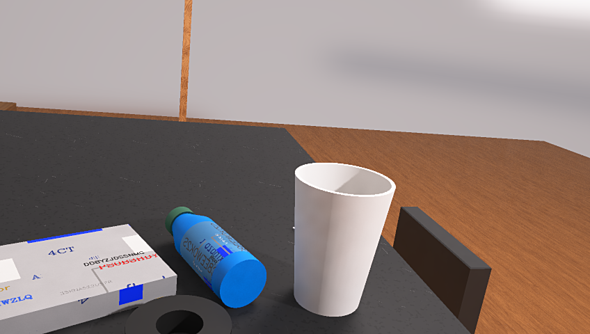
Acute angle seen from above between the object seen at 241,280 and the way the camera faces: 38 degrees
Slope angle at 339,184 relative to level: 83 degrees
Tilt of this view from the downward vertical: 73 degrees
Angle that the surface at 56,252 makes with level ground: 0 degrees
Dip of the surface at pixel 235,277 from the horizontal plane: 90 degrees
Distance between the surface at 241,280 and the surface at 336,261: 77 mm
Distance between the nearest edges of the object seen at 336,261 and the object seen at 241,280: 25 mm
